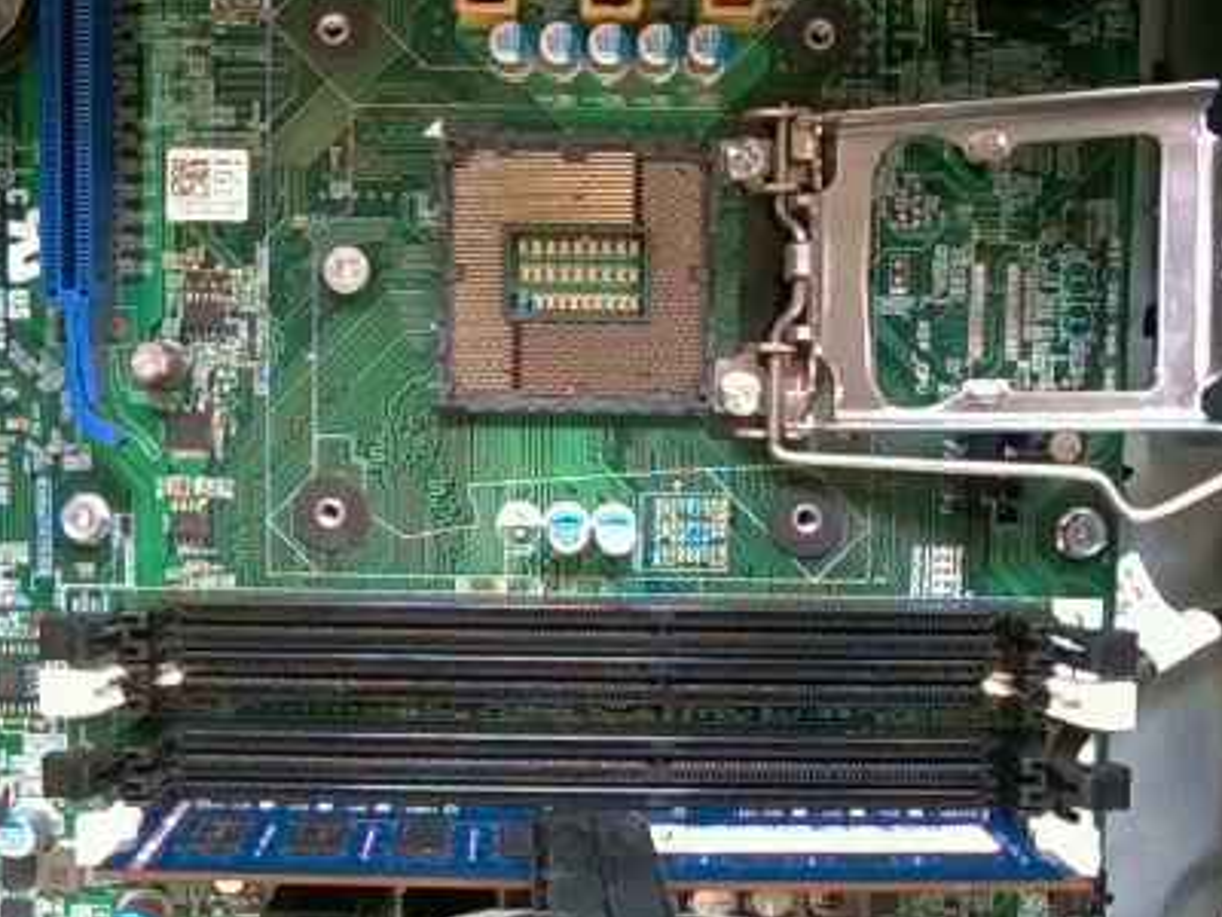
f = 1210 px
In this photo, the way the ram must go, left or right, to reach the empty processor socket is right.
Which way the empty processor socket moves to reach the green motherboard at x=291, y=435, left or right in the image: left.
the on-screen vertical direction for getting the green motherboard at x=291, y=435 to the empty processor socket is up
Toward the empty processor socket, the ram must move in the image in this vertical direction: up.
